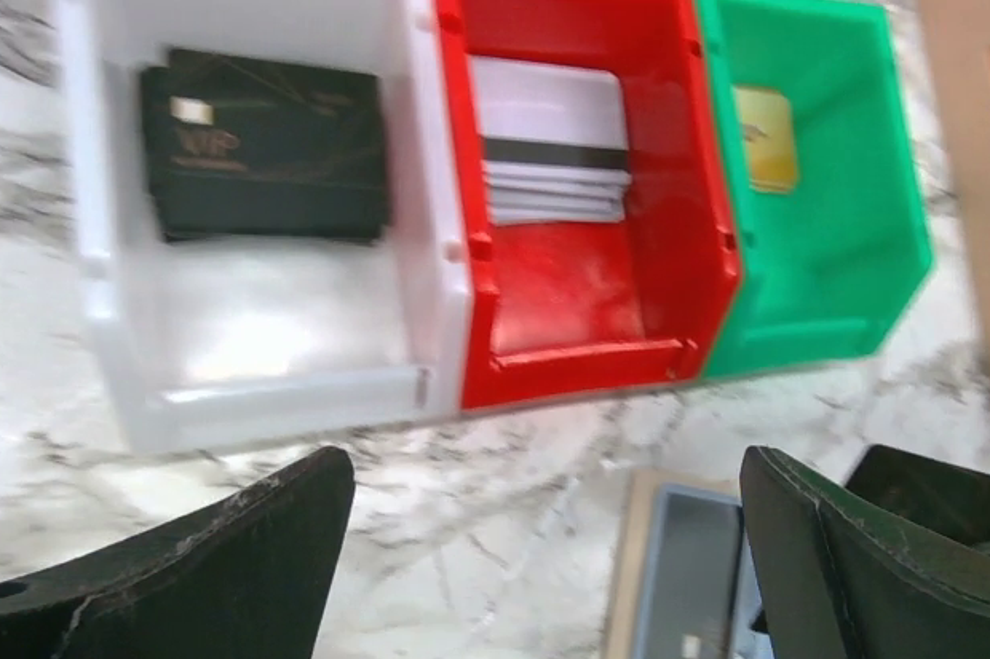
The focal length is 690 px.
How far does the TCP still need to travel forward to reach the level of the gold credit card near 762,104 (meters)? 0.300 m.
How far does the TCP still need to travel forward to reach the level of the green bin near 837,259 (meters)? 0.222 m.
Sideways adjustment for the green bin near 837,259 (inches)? That's 6.1 in to the right.
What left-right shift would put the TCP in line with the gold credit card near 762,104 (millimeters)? Just about 115 mm to the right.
